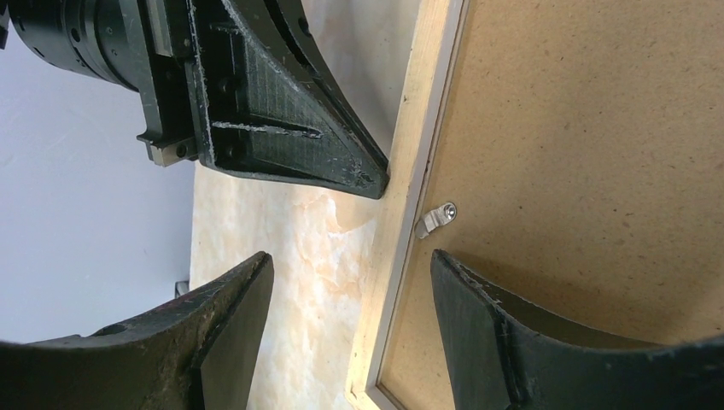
> Tell me how far into the scene point (512, 377) sits, measured from the camera. Reply in plain English.
In camera coordinates, point (512, 377) has a depth of 2.9 in.
> between point (289, 73) and point (23, 192) which is further from camera
Reply in plain English.
Seen from the camera, of point (289, 73) and point (23, 192) the further one is point (23, 192).
> Okay, how far behind point (682, 110) does point (478, 253) sit? Reply in plain English.
In this image, point (478, 253) is behind point (682, 110) by roughly 1.9 in.
> How far away does point (645, 219) sit from the point where this was shot? Reply in plain English.
Point (645, 219) sits 3.8 in from the camera.
> What's the z-distance of point (332, 27) from the camera? Reply in plain English.
In this image, the depth of point (332, 27) is roughly 8.7 in.
